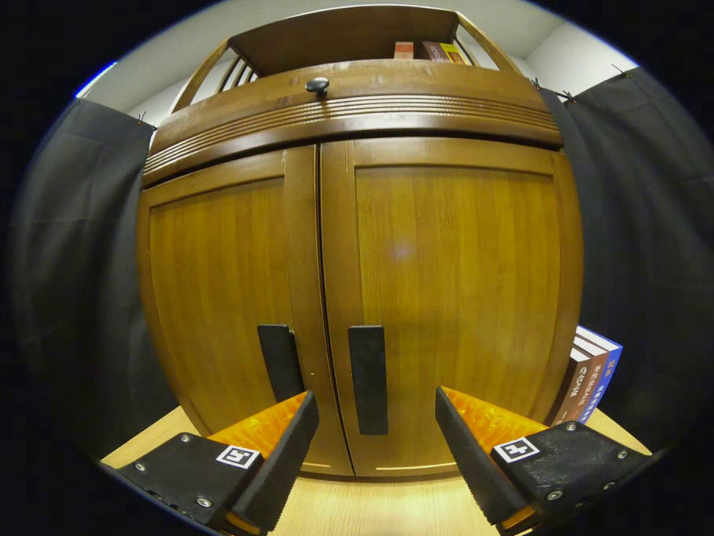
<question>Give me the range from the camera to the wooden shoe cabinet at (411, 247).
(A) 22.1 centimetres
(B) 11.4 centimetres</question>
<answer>(A)</answer>
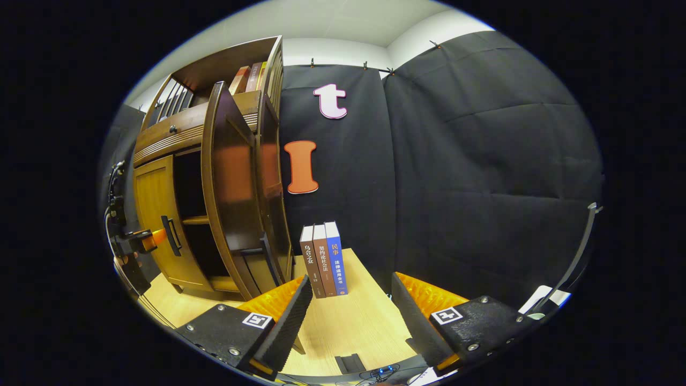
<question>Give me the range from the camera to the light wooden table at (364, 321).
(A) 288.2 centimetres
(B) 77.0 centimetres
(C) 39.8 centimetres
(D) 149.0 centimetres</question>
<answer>(C)</answer>
